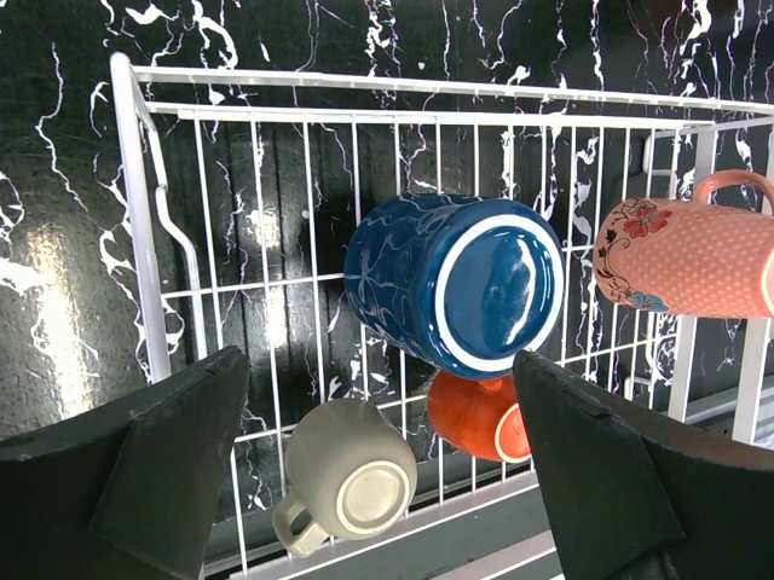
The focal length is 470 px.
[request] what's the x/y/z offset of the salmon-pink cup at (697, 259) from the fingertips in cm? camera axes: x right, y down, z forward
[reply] (18.7, -4.0, 13.1)
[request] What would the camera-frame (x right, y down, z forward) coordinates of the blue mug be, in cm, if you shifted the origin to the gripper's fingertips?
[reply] (3.0, -2.6, 4.8)
